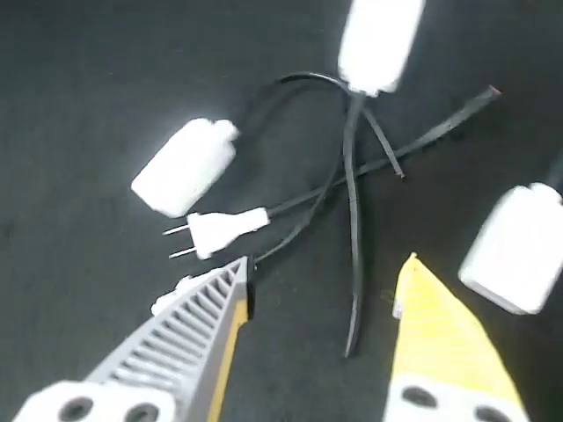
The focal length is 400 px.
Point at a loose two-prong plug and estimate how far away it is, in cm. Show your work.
Location: (219, 234)
Endpoints: (215, 213), (218, 250)
Size in pixels = √((218 - 215)² + (250 - 213)²) = 37 px
Physical size ≈ 1.9 cm
Depth = focal length · physical size / size in pixels = 400 · 1.9 / 37 = 20.5 cm
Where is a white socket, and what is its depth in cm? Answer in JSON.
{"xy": [184, 165], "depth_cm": 19.7}
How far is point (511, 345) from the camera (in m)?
0.183
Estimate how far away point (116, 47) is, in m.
0.249
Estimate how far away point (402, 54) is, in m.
0.200
